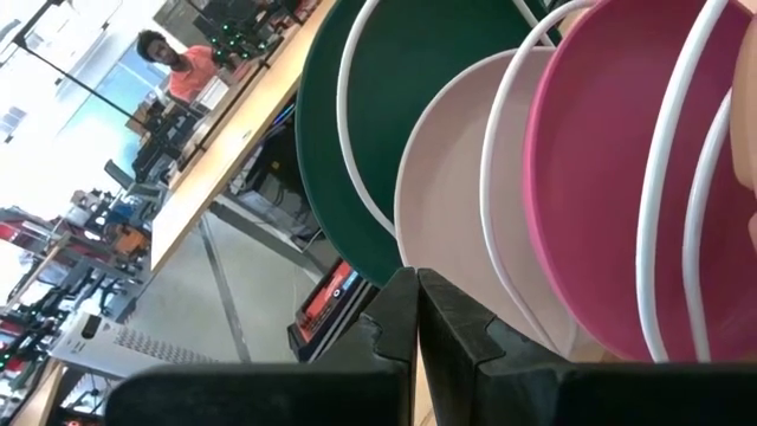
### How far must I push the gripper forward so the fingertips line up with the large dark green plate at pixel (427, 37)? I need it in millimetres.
Roughly 167 mm.

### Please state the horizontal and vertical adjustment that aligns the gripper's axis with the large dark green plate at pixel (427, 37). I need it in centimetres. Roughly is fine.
Shift 2 cm to the right and 8 cm up.

